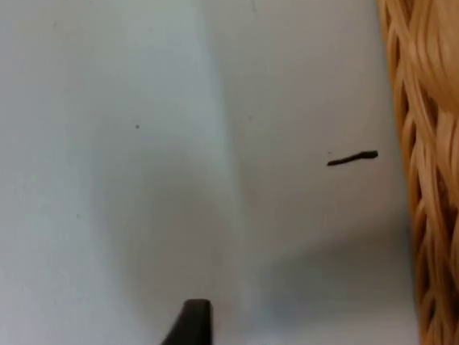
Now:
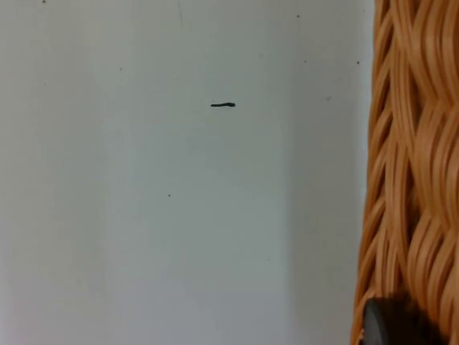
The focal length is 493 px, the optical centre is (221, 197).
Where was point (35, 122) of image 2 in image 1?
out of view
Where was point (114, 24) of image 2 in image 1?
[117, 35]
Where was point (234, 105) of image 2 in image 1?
[375, 155]
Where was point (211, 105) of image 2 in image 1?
[329, 163]
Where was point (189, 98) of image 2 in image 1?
[284, 158]
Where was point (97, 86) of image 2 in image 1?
[97, 167]
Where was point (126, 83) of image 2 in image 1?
[154, 150]
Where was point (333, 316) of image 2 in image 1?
out of view
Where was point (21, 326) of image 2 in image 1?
out of view
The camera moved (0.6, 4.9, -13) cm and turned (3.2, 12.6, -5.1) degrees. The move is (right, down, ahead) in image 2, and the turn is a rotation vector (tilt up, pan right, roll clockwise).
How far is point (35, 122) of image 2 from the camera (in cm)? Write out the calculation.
Same point in image 1: out of view, so can't triangulate
Estimated depth ≈ 23.2 cm
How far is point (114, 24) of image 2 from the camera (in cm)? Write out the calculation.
Same point in image 1: (117, 35)
Lens distortion: small
Without the rotation = (117, 35) rotated by (-3.2, -12.6, 5.1) degrees = (14, 41)
Parallax in x = 14 − 114 = -100 px
Pixels from centre = 14 − 221 = -207 px
Depth = (focal length × move right − pixels from centre × move ahead) ÷ parallax = (493 × 0.6 − (-207) × (-13)) ÷ (-100) = (295.8 − 2691) ÷ (-100) = -2395.2 ÷ (-100) = 24.0 cm
